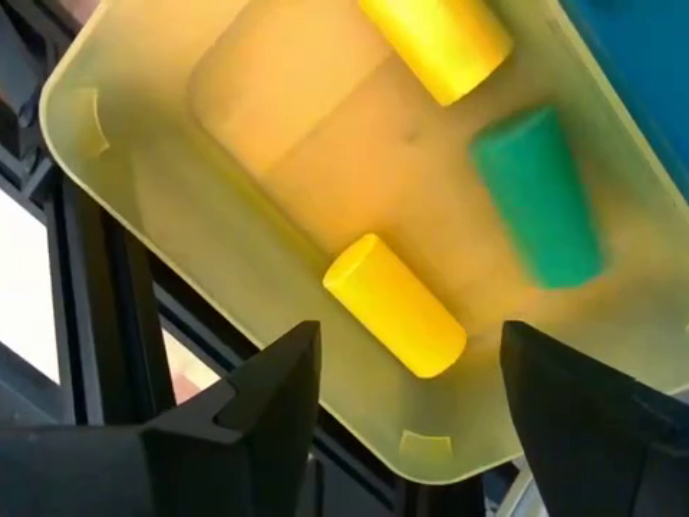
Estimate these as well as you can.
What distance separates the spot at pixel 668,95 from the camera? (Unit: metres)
About 0.158 m from the camera.
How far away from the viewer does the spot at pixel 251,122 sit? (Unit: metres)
Somewhere near 0.191 m.
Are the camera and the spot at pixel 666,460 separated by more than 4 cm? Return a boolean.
True
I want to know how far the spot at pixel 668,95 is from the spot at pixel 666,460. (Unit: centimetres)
approx 15.2 cm
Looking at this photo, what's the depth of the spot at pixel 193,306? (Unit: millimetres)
About 226 mm.
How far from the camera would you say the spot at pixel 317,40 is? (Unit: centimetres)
Its depth is about 17.2 cm.
